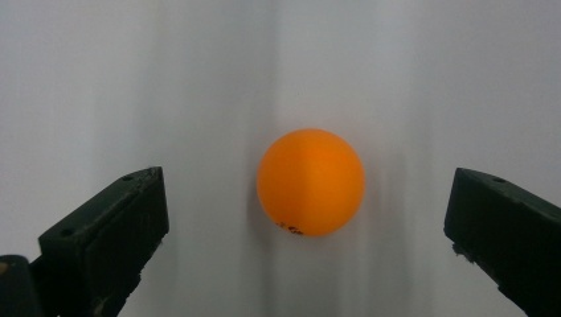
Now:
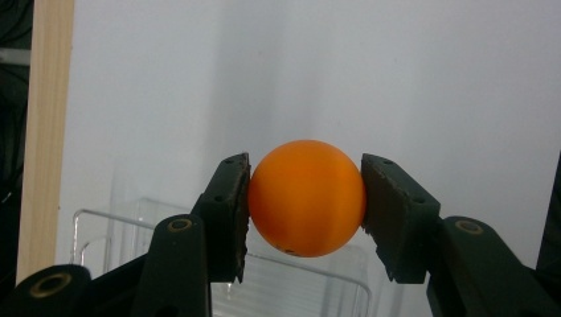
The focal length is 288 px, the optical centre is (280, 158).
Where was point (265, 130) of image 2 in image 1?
out of view
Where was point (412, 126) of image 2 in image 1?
out of view
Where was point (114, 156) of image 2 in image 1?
out of view
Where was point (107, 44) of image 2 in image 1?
out of view
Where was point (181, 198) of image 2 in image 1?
out of view
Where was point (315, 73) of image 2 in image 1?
out of view
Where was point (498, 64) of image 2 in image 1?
out of view
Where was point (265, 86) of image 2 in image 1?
out of view
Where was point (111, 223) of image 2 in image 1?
out of view
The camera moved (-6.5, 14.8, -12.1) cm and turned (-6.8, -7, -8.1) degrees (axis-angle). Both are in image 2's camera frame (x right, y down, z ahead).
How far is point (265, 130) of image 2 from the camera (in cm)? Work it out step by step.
Same point in image 1: out of view, so can't triangulate
Depth ≈ 28.7 cm
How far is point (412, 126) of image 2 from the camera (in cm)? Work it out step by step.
Same point in image 1: out of view, so can't triangulate
Depth ≈ 25.0 cm
